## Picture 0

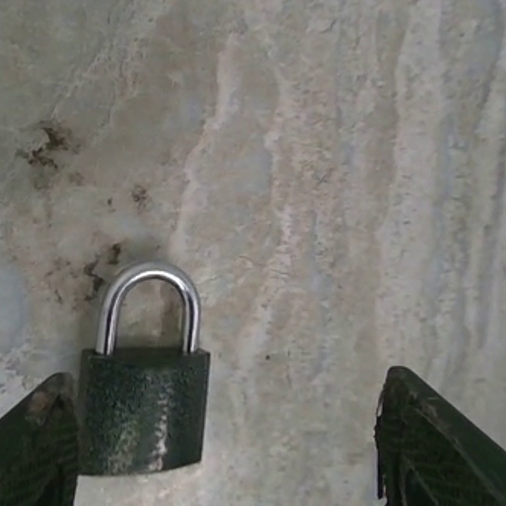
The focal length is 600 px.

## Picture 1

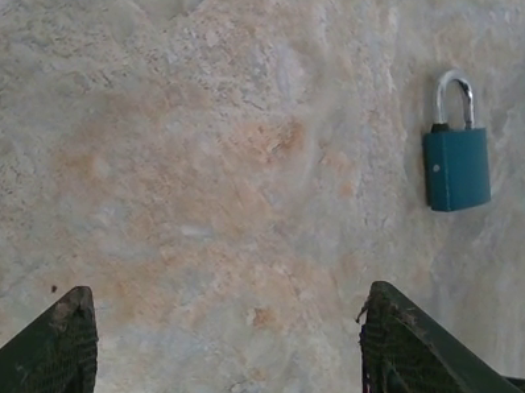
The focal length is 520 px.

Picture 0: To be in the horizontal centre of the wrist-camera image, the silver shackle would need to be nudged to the right.
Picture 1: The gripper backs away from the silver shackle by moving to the left.
